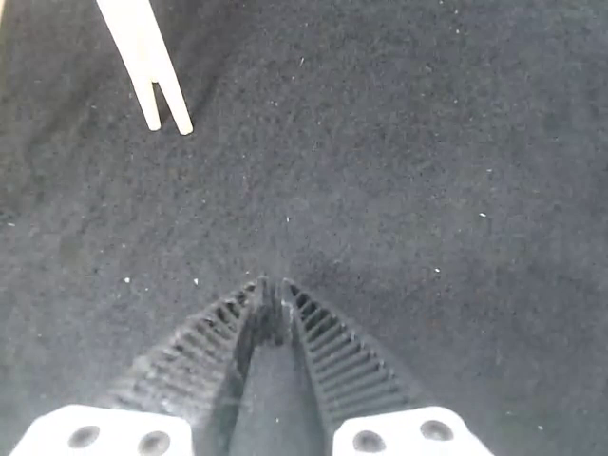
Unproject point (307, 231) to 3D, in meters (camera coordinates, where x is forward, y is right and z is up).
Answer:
(0.146, 0.003, -0.003)

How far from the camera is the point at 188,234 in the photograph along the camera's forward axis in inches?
5.74

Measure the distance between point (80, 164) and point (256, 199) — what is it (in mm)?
64

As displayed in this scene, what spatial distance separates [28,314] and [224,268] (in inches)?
2.53

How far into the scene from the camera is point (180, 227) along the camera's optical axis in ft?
0.481

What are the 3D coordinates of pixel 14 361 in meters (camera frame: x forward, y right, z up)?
(0.135, -0.089, -0.044)

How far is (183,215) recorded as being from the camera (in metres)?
0.148

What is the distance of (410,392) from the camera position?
0.290 ft

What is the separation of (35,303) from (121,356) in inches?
1.38

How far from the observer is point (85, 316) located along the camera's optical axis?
139 mm

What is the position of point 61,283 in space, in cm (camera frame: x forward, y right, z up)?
(14.3, -7.8, -2.0)

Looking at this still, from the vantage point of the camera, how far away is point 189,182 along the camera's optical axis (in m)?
0.151

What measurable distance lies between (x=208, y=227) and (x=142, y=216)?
0.078ft

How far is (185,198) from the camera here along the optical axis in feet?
0.491

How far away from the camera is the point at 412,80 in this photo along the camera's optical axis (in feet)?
0.515

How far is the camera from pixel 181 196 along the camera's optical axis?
0.150 m

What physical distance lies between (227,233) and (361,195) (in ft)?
0.156
